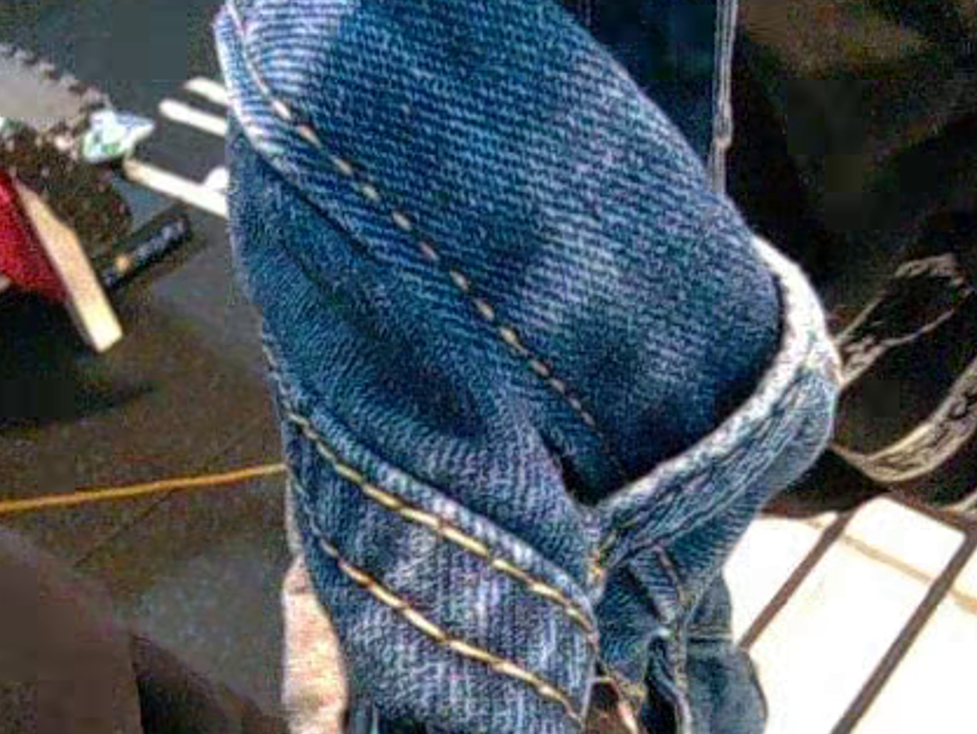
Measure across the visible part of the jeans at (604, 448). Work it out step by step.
True span: about 5.0 cm
Edge pixels: (296, 518), (838, 396)
Span in pixels = sqrt((838 - 296)^2 + (518 - 396)^2) = 556 px
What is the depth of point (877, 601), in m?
1.031
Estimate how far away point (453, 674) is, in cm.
7.4
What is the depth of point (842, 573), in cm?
105.9
